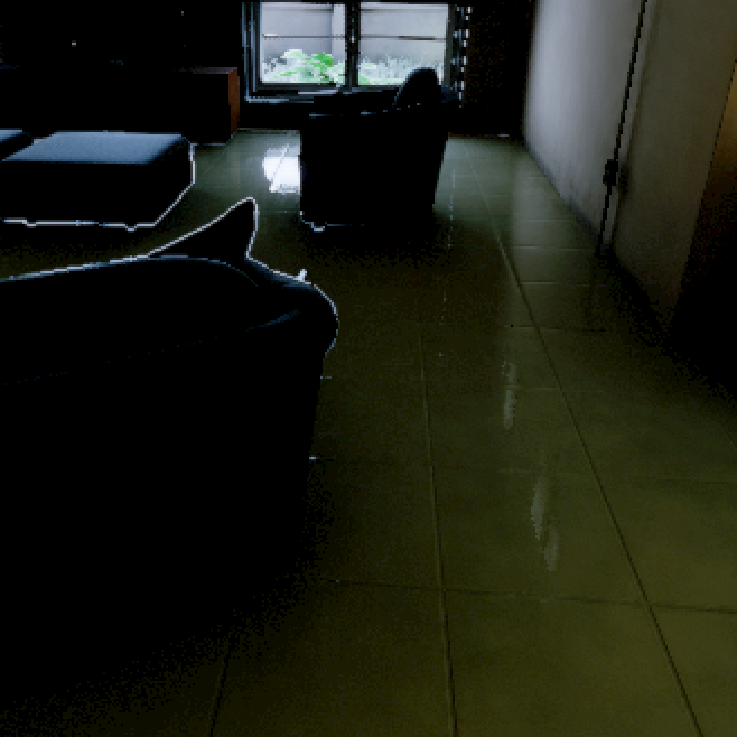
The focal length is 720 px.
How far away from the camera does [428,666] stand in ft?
5.59

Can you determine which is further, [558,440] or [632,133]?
[632,133]

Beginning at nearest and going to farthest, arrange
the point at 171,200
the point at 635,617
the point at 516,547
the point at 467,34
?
the point at 635,617
the point at 516,547
the point at 171,200
the point at 467,34

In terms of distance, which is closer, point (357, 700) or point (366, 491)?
point (357, 700)

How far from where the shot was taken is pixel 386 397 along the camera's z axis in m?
2.65

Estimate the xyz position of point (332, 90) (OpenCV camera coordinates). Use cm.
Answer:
(-34, -258, 638)

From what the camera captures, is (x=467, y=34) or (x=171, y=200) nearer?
(x=171, y=200)

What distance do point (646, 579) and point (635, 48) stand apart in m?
2.60

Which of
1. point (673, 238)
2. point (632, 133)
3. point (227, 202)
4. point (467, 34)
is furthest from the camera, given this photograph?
point (467, 34)

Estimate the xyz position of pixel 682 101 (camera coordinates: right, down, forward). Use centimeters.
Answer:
(129, -112, 298)

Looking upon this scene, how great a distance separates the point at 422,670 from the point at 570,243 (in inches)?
117

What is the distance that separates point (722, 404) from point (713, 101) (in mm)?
1125

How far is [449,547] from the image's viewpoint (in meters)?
2.02

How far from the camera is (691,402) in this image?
8.91 ft

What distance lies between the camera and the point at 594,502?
7.26ft

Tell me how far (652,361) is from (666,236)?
0.58m

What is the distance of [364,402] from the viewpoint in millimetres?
2613

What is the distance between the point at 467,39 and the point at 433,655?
5.69 meters

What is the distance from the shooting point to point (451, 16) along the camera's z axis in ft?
19.8

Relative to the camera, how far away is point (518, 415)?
8.49 ft

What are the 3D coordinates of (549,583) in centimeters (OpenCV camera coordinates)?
(45, 53, 193)

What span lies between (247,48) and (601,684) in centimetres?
595

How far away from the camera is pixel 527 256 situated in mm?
3916
